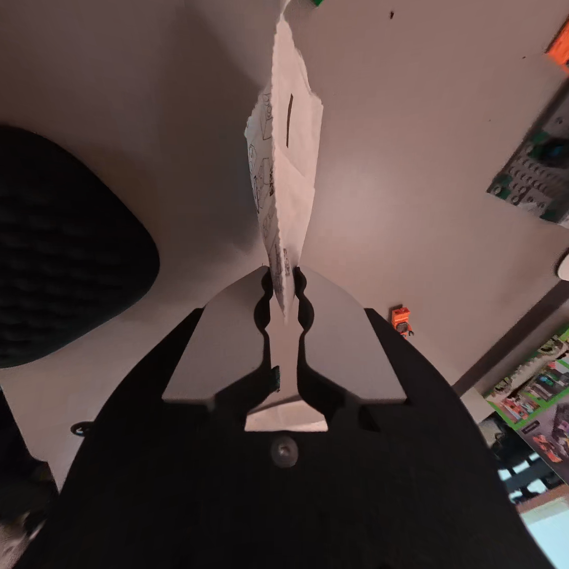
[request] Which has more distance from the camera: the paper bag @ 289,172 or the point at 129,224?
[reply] The point at 129,224
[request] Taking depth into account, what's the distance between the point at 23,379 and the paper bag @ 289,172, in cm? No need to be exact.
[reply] 31 centimeters
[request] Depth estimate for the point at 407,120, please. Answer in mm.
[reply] 162 millimeters
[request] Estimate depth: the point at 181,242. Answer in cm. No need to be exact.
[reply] 18 centimeters
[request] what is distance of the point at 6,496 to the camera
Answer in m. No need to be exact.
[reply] 0.46 meters
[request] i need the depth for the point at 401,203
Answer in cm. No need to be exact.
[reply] 20 centimeters
